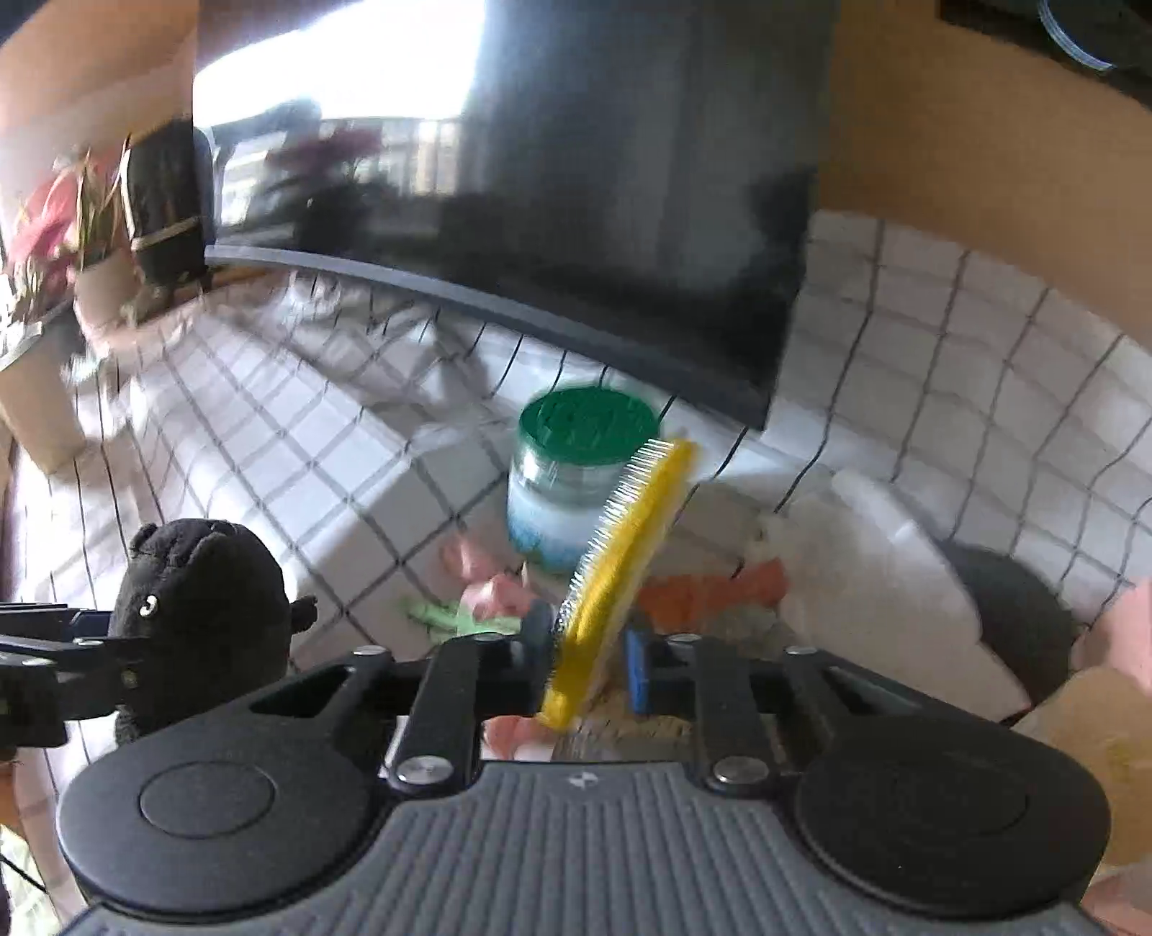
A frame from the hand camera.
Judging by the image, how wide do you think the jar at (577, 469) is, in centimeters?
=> Around 4.8 centimeters
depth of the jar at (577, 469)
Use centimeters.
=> Around 21.6 centimeters
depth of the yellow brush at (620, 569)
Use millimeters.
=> Around 122 millimeters
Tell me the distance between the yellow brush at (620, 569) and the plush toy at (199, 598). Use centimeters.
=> Around 12.0 centimeters
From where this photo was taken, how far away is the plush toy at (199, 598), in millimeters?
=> Around 124 millimeters
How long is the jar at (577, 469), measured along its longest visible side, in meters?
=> Around 0.084 meters
